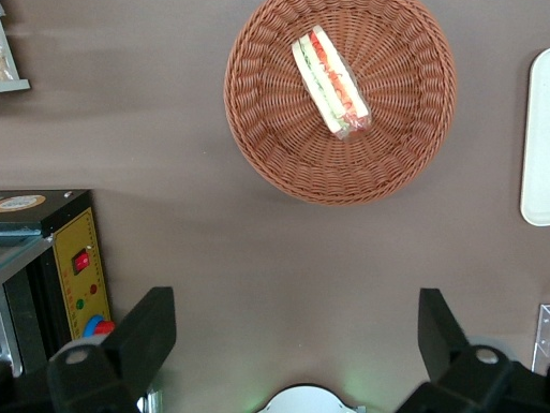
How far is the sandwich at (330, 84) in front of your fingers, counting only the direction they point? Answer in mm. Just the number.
333
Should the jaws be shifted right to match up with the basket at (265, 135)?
nope
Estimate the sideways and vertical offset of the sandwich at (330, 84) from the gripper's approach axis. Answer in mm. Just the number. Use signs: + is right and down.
[+14, -87]
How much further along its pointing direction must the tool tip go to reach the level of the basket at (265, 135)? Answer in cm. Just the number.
41.7
